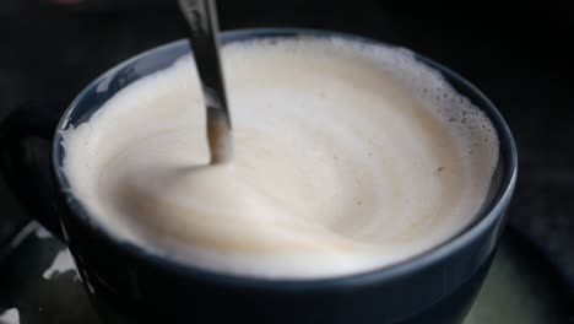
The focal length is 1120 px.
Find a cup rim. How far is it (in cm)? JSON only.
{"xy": [312, 281], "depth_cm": 21.3}
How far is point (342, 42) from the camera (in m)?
0.30
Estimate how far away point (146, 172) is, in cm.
24.5
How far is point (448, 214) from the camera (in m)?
0.24
